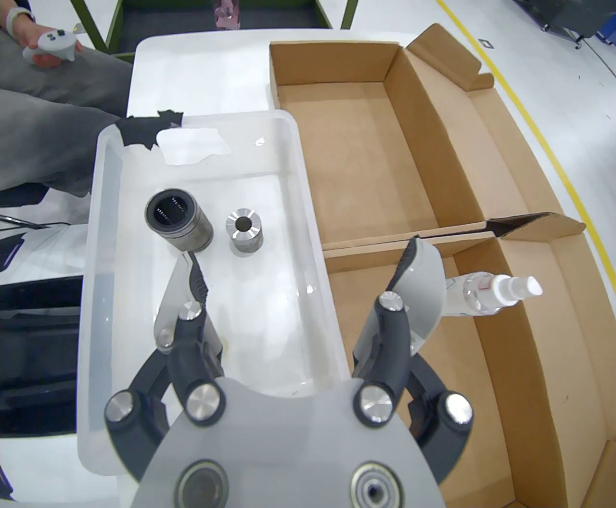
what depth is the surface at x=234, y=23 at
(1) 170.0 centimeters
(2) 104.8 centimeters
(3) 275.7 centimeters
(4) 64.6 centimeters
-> (4) 64.6 centimeters
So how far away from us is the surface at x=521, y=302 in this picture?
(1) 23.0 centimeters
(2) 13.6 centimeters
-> (1) 23.0 centimeters
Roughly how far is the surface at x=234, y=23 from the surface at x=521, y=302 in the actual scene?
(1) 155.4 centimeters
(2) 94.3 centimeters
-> (2) 94.3 centimeters
